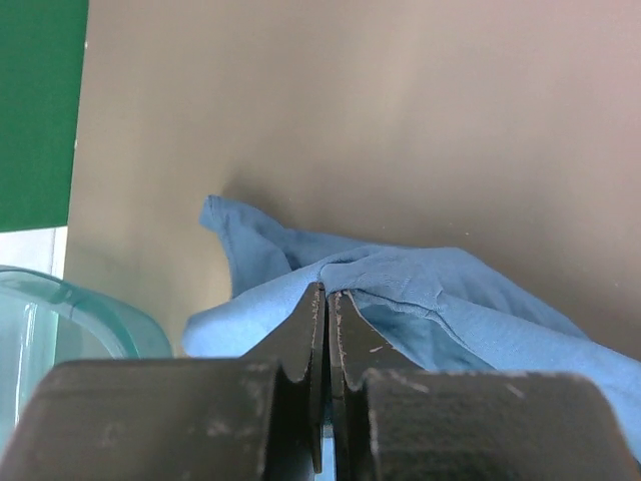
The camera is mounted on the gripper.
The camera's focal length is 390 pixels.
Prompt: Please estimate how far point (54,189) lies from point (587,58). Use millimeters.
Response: about 481 mm

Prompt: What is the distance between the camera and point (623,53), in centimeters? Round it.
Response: about 27 cm

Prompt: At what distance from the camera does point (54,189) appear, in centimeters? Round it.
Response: about 39 cm

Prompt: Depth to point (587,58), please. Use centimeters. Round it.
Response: about 27 cm

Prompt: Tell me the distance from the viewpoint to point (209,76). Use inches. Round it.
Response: about 14 in

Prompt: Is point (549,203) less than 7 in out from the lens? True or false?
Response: false

